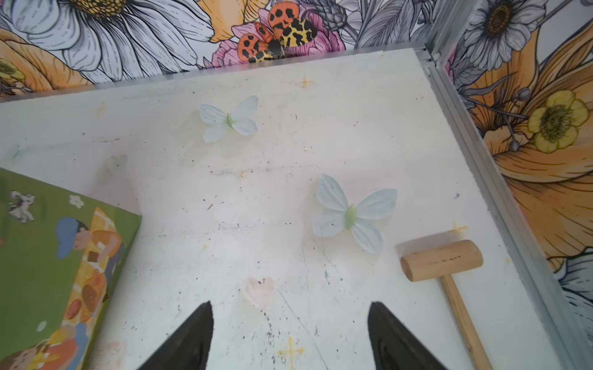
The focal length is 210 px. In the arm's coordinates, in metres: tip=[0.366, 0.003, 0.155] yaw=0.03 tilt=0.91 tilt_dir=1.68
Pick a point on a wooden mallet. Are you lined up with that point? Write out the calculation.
Wooden mallet: pixel (441, 264)
Going straight down, the gripper lands at: (302, 305)
Gap right in the picture: about 0.143 m
Gap up in the picture: about 0.034 m
Picture right, in the arm's axes = (cos(yaw), sin(yaw)) = (cos(0.03), sin(0.03)) = (1.000, 0.030)
Picture up, in the arm's axes = (-sin(yaw), cos(yaw)) = (-0.030, 1.000)
Move = gap right * picture right + gap up * picture up = 0.143 * (1.000, 0.030) + 0.034 * (-0.030, 1.000) = (0.142, 0.038) m
Goal = tip + move = (0.366, 0.003) + (0.142, 0.038) = (0.508, 0.041) m
Length of the move = sqrt(0.142^2 + 0.038^2) = 0.147 m
Lined up (within 0.02 m)? 0.147 >= 0.02, so no
